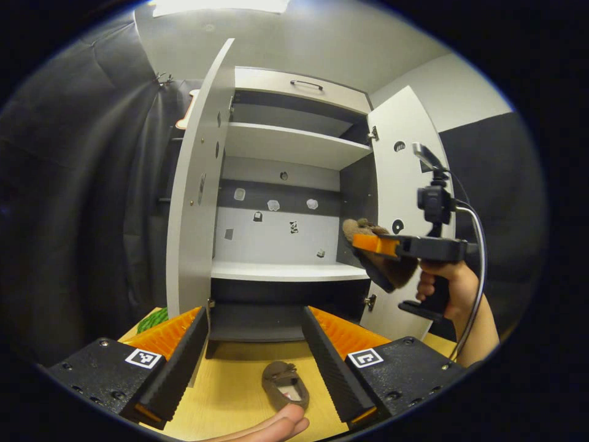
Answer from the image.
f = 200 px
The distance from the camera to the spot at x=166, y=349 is 66 millimeters.
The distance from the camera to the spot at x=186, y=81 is 695 millimeters.
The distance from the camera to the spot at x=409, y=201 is 441 millimeters.
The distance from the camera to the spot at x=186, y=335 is 86 millimeters.
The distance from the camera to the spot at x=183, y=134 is 691 millimeters.
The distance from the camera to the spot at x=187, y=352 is 75 millimeters.
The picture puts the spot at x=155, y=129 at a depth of 644 millimeters.
